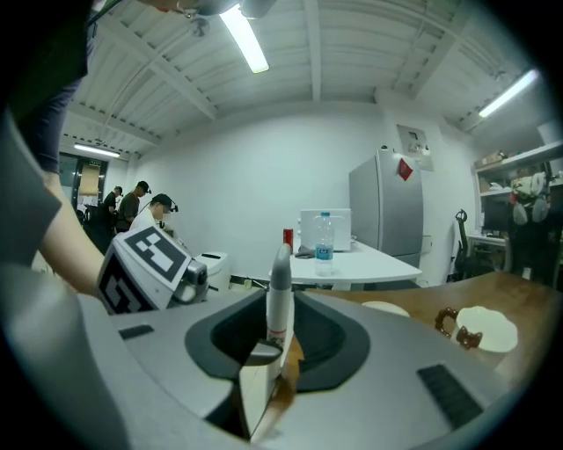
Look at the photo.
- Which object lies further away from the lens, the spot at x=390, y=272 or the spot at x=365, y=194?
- The spot at x=365, y=194.
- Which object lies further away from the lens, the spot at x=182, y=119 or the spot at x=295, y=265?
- The spot at x=182, y=119.
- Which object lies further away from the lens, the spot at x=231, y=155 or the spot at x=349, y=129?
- The spot at x=231, y=155.
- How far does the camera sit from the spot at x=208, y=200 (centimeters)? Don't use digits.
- One hundred ninety centimetres.
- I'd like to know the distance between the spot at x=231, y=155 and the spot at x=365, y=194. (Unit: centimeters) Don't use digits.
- One hundred eighty-four centimetres.
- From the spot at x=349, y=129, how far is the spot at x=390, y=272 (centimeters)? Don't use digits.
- One hundred eighty-seven centimetres.
